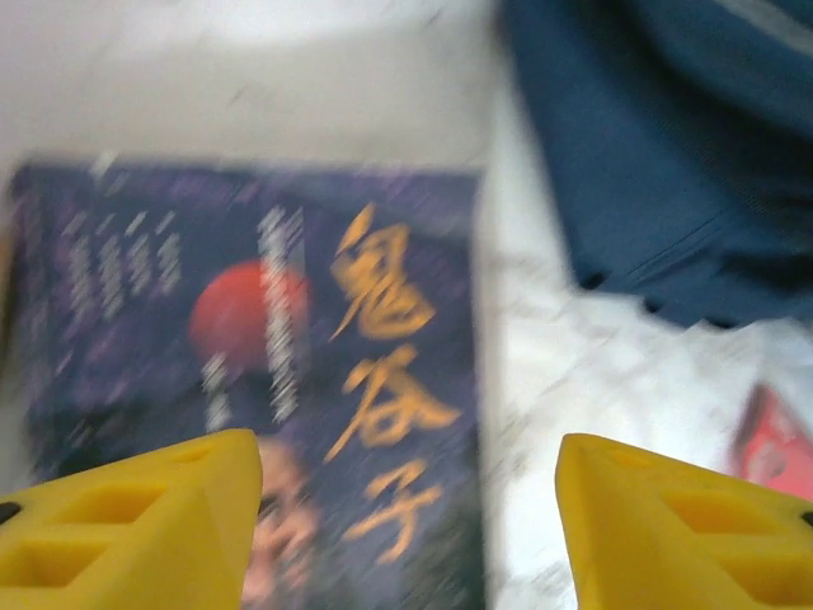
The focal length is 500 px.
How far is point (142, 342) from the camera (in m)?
0.151
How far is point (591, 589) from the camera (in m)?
0.079
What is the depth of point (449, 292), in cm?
18.9
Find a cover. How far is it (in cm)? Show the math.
Position in the image: (288, 305)
Endpoints: (28, 385), (477, 385)
Apparent size = 477 - 28 = 449 px
Real size ≈ 14.7 cm
Depth = focal length · real size / apparent size = 500 · 14.7 / 449 = 16.4 cm
